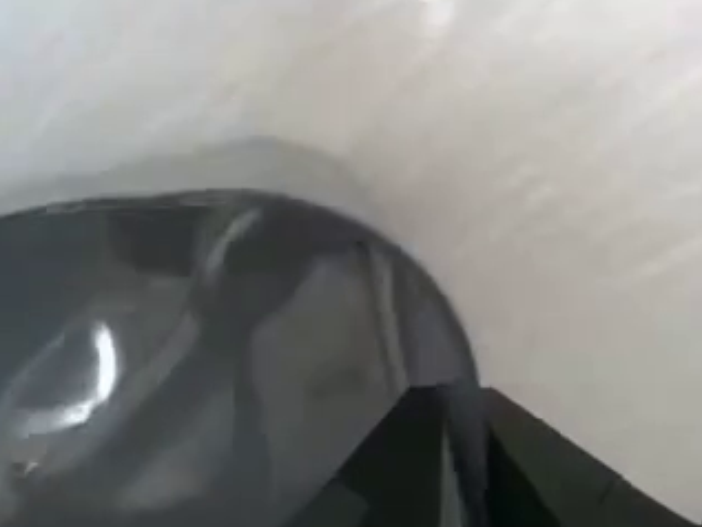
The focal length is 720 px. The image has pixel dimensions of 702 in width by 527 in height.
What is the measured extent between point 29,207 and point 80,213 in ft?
0.064

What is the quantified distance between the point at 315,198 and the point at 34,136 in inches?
2.80

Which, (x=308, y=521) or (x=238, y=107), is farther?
(x=238, y=107)

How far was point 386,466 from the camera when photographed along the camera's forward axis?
7.7 centimetres

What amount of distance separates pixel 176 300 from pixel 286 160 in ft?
0.149

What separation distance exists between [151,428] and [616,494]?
5.52 inches

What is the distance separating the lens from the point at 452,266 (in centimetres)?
19.8

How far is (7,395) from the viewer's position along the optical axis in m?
0.182

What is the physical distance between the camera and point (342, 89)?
0.603 feet

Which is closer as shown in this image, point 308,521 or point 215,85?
point 308,521

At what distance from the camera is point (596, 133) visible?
0.189m

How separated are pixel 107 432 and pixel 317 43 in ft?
0.366

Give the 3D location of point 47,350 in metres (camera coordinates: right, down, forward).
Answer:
(-0.075, 0.022, 0.180)

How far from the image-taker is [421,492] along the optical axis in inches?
2.79

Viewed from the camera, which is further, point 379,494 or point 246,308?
point 246,308

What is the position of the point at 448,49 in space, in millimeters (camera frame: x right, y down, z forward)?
(25, -54, 181)

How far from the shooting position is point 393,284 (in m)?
0.185

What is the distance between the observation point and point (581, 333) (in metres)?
0.205

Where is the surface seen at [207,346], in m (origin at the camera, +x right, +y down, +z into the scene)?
(-0.036, 0.021, 0.182)

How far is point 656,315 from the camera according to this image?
204mm
